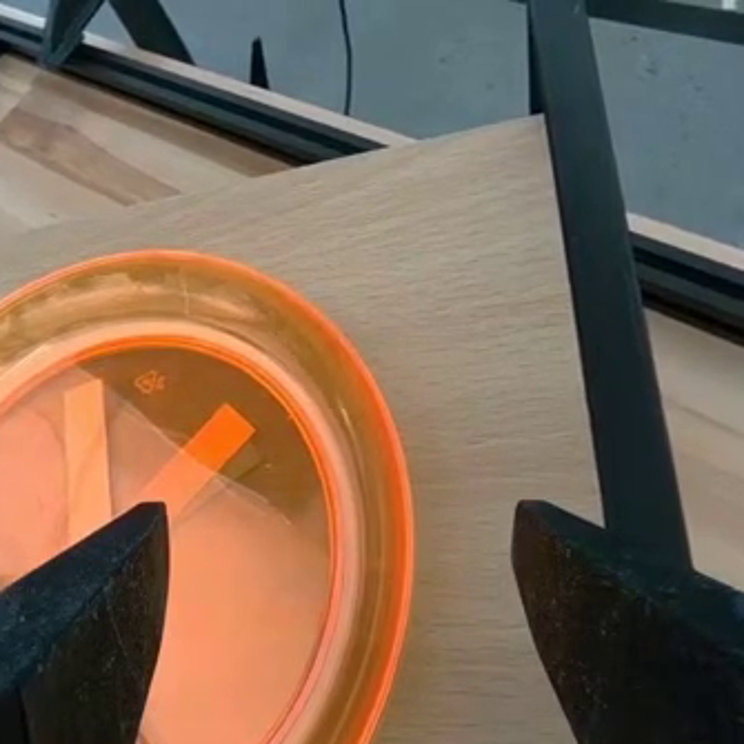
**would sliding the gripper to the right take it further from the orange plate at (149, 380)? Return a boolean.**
true

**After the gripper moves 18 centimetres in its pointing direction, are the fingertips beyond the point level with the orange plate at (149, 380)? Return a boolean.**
true

